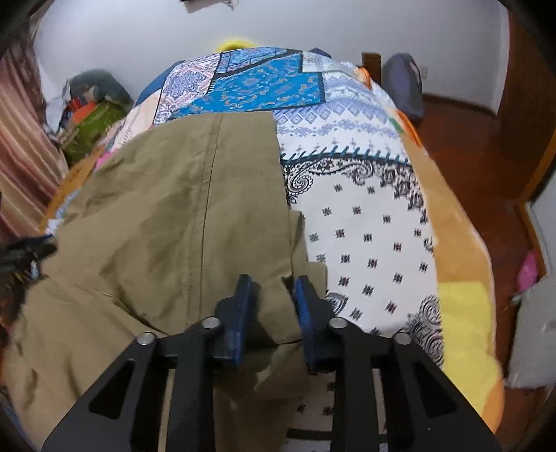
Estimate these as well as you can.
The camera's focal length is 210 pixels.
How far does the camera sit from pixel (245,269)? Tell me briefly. Measured from the camera, pixel (245,269) is 4.9 inches away.
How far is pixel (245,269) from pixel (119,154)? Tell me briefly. Between pixel (245,269) and pixel (119,154), the distance is 8.3 inches.
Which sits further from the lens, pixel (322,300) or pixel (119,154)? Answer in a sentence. As for pixel (119,154) and pixel (322,300), the farther away is pixel (119,154).
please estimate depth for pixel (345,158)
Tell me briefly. The camera's distance to pixel (345,158) comes out to 6.9 inches.
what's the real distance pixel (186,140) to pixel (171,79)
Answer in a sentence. In the real scene, pixel (186,140) and pixel (171,79) are separated by 18.8 inches, point to point.
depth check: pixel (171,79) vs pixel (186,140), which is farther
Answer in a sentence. Between pixel (171,79) and pixel (186,140), the more distant from the lens is pixel (171,79).
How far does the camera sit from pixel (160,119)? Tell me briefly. From the lens, pixel (160,119) is about 16.3 inches away.
